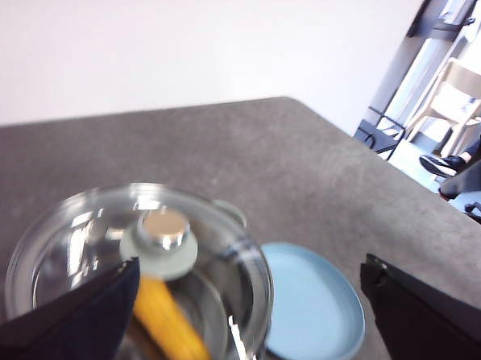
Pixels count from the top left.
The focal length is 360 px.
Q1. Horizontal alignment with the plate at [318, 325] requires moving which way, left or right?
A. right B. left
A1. A. right

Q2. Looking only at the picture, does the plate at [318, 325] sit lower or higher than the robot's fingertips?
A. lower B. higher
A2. A. lower

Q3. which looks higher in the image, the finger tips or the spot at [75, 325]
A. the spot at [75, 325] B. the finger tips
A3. B. the finger tips

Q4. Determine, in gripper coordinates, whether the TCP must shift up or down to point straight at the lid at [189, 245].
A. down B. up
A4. A. down

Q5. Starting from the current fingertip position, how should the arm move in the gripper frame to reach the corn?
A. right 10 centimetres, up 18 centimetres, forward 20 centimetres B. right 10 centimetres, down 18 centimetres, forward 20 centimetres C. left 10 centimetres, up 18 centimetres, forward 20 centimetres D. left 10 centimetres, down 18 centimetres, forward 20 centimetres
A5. D. left 10 centimetres, down 18 centimetres, forward 20 centimetres

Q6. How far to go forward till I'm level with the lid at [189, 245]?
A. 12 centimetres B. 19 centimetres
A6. B. 19 centimetres

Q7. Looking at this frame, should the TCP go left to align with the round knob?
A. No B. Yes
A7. B. Yes

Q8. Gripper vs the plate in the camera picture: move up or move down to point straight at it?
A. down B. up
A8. A. down

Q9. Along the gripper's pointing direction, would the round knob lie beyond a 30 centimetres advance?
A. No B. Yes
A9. A. No

